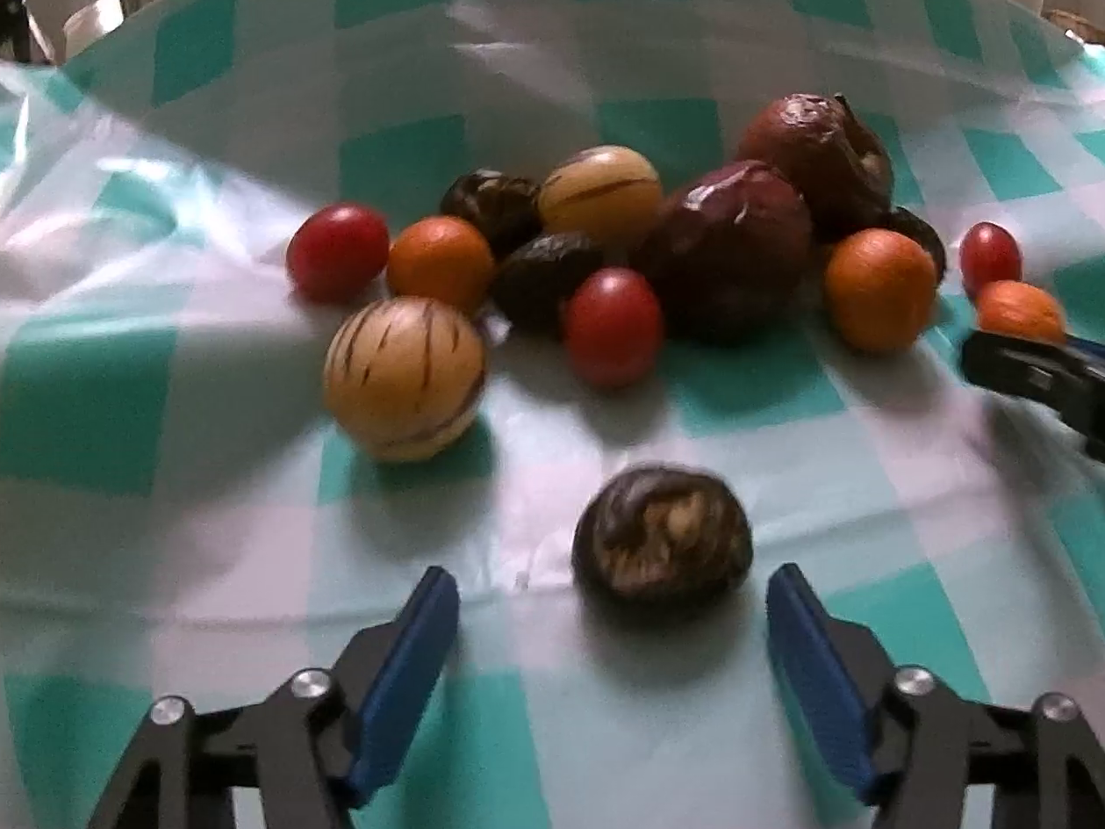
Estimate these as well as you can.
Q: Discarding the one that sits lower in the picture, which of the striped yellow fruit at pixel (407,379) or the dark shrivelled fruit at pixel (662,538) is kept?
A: The striped yellow fruit
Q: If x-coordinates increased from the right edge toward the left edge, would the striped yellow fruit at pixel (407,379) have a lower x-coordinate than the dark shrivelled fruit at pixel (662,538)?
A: No
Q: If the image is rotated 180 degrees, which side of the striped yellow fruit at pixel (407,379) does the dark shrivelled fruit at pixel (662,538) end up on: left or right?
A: Left
